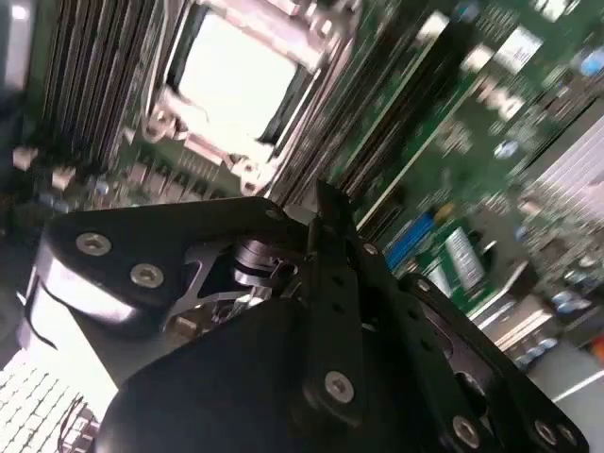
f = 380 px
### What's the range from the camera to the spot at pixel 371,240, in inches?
8.1

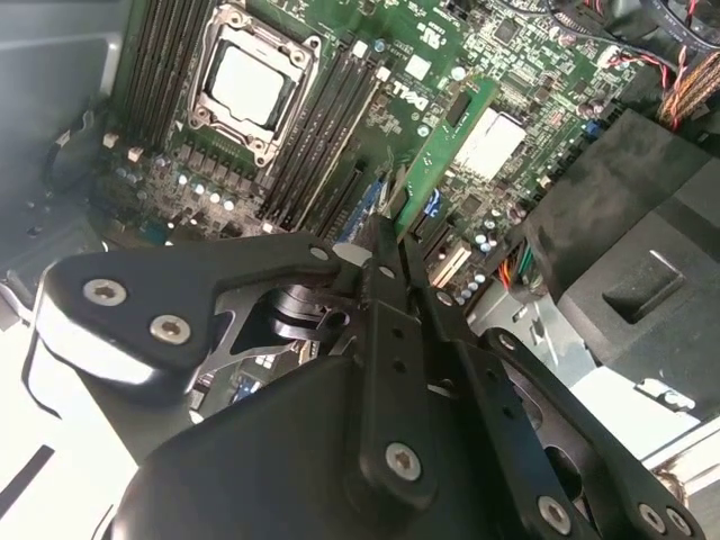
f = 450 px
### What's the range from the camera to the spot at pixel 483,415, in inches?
3.3

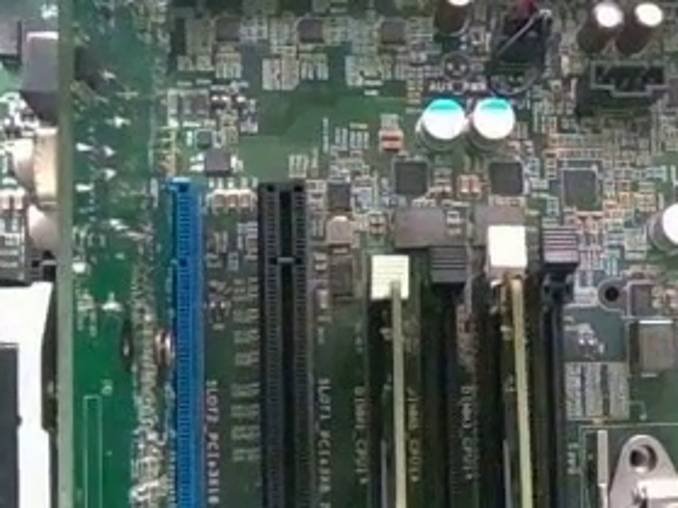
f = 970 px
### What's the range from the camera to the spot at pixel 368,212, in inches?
7.4

